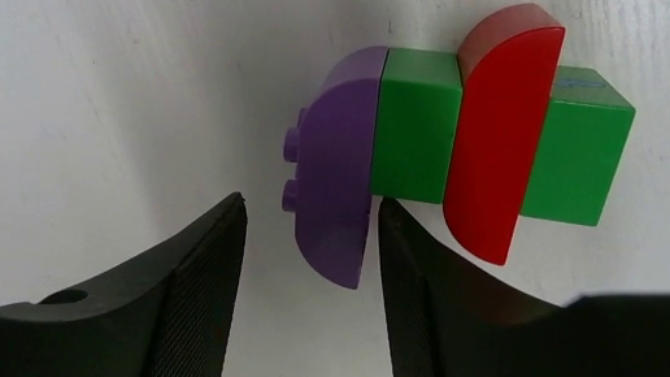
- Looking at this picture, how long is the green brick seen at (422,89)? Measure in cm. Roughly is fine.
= 4
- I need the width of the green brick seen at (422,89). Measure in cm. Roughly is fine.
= 2
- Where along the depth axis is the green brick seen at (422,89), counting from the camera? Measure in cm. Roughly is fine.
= 12
